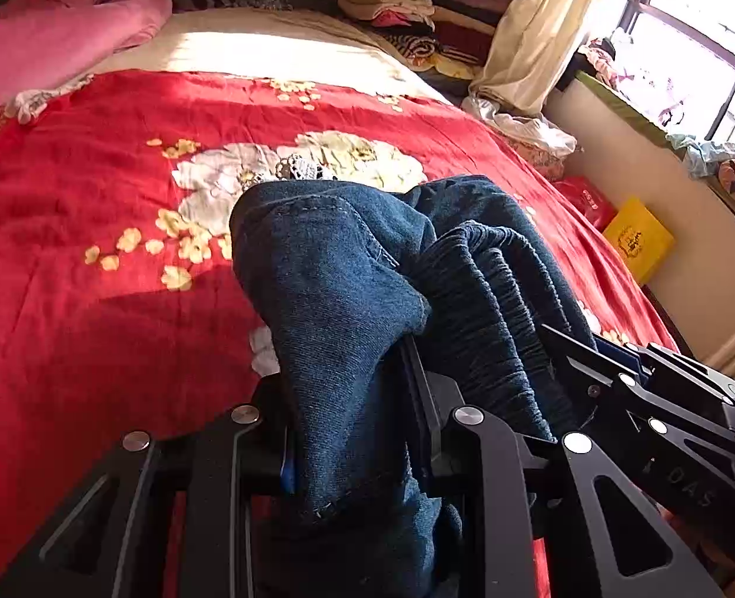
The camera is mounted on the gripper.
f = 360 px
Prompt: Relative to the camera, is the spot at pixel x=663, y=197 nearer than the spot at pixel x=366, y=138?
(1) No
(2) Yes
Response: (1)

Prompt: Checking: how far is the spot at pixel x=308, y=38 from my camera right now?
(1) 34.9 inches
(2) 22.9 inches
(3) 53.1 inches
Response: (1)

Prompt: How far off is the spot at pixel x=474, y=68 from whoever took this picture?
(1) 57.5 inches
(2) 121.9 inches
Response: (1)

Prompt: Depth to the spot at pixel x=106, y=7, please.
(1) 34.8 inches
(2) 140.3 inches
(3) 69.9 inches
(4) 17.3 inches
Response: (4)

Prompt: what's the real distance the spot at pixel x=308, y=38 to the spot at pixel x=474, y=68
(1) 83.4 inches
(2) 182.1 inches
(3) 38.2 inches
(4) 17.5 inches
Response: (3)

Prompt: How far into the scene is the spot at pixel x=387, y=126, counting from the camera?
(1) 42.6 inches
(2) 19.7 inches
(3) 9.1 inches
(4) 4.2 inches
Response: (2)

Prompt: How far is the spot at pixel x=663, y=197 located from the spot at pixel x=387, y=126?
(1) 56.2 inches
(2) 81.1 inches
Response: (1)

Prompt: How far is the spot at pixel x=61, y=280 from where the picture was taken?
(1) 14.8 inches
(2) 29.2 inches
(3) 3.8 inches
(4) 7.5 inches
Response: (4)

